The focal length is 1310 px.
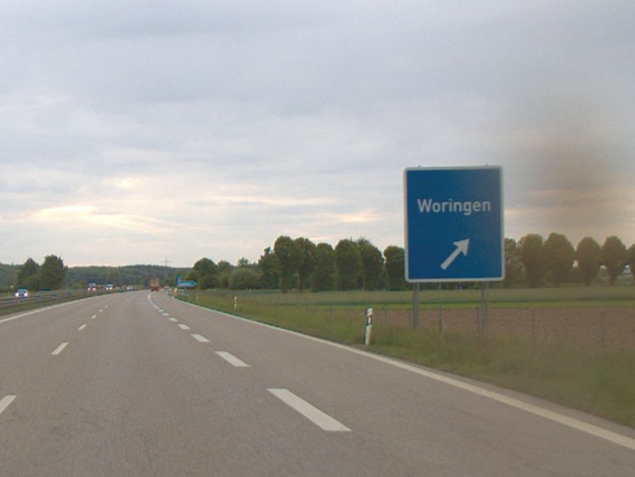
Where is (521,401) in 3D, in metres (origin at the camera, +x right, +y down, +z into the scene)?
(2.84, 2.20, 18.87)

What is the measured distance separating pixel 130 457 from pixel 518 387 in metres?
10.9

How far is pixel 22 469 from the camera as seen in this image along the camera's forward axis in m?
10.9

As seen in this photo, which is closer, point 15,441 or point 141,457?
point 141,457

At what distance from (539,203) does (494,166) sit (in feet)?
5.23

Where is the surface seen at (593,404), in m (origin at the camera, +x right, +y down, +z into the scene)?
(3.62, 2.10, 17.89)

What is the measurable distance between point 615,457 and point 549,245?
83.6 ft

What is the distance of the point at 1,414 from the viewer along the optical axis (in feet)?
50.8

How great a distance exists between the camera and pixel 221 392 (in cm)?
1953

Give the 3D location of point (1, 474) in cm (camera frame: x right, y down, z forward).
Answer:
(-259, 186, 1051)

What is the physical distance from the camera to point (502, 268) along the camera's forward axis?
125 ft

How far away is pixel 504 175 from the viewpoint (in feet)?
124

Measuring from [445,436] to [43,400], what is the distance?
20.5 feet

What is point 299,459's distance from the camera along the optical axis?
12.0m

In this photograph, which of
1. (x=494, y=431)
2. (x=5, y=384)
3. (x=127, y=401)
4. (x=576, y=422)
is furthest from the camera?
(x=5, y=384)

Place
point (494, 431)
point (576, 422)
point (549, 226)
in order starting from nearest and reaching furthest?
point (494, 431) < point (576, 422) < point (549, 226)

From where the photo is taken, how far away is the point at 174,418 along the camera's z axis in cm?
1546

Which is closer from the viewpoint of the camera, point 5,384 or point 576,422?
point 576,422

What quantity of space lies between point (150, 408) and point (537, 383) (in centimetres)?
681

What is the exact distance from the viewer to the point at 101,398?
1803 cm

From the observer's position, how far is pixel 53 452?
12072 millimetres

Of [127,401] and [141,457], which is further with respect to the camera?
[127,401]

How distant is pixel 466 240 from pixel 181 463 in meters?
27.2
